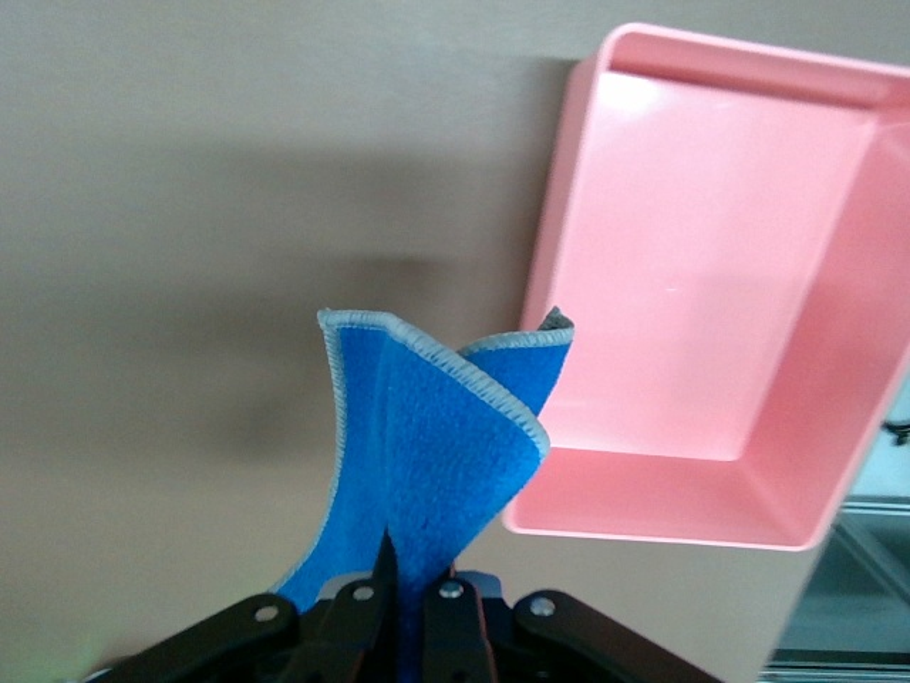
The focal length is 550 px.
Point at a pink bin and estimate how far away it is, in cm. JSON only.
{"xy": [725, 242], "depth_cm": 41.3}
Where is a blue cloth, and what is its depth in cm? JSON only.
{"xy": [441, 434], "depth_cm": 14.0}
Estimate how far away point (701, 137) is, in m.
0.38
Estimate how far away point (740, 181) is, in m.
0.40
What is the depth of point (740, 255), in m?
0.42
